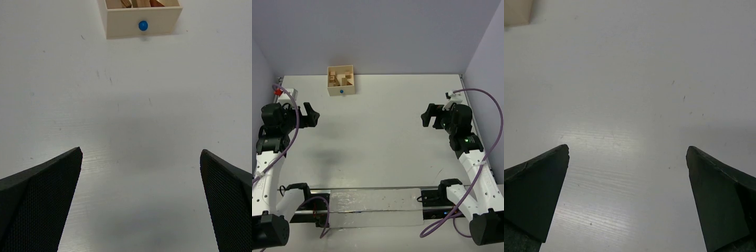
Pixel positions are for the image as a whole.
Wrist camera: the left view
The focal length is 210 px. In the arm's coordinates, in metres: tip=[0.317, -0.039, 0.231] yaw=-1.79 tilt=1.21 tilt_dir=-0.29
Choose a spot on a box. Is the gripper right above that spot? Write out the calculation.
Box: at (122, 26)
Going straight down, the gripper lands at: (119, 176)
Gap right in the picture ≈ -0.014 m
Gap up in the picture ≈ 0.287 m
Picture right, in the arm's axes = (cos(yaw), sin(yaw)) = (cos(-1.79), sin(-1.79)) = (-0.217, -0.976)
Picture up, in the arm's axes = (-sin(yaw), cos(yaw)) = (0.976, -0.217)
Move = gap right · picture right + gap up · picture up = -0.014 · (-0.217, -0.976) + 0.287 · (0.976, -0.217) = (0.283, -0.049) m
Target = tip + move = (0.317, -0.039) + (0.283, -0.049) = (0.600, -0.088) m
Distance to move = √(0.283² + (-0.049)²) = 0.287 m
Lined up (within 0.02 m)? 0.287 ≥ 0.02, so no
